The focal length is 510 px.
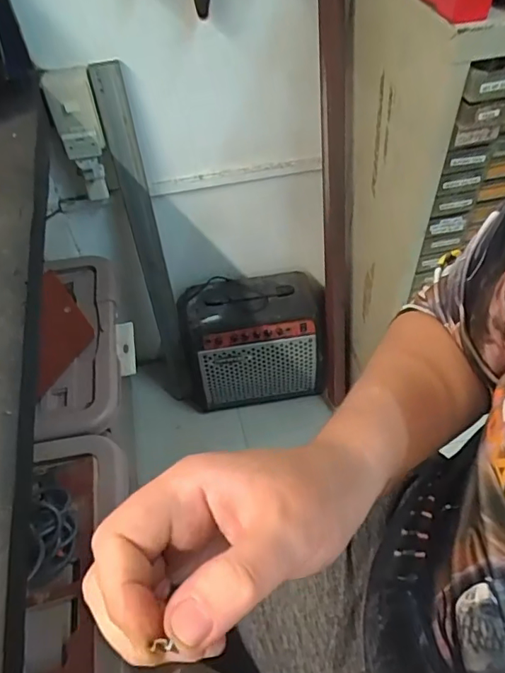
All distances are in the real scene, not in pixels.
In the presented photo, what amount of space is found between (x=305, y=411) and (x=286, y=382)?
11.5 centimetres

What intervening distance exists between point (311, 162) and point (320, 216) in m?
0.14

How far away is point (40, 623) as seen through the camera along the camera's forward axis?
0.64 metres

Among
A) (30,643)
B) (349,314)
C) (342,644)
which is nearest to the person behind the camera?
(342,644)

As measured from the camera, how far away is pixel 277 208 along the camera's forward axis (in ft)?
3.72

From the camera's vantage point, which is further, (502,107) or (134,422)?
(134,422)

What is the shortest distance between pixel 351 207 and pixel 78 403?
2.166 feet

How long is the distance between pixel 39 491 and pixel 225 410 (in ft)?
2.10

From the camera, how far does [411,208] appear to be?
88.2 cm

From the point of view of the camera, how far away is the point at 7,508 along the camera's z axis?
0.36 meters

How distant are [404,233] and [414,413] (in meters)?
0.64

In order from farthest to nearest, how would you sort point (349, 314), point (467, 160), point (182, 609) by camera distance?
point (349, 314) > point (467, 160) > point (182, 609)

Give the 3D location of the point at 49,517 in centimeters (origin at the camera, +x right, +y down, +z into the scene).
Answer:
(-26.4, 23.5, 66.8)

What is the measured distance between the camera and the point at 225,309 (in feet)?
3.77

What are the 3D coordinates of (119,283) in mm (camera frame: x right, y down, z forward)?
(-294, -117, 1142)

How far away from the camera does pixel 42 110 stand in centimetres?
80.6

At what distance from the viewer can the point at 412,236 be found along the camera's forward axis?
926mm

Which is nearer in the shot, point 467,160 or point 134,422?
point 467,160

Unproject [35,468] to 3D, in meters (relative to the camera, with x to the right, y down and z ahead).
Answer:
(-0.320, 0.195, 0.760)

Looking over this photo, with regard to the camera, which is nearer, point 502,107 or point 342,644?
point 342,644

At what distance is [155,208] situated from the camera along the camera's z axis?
3.361 feet

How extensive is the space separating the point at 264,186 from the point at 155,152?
348mm

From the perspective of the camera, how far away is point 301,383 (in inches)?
49.97
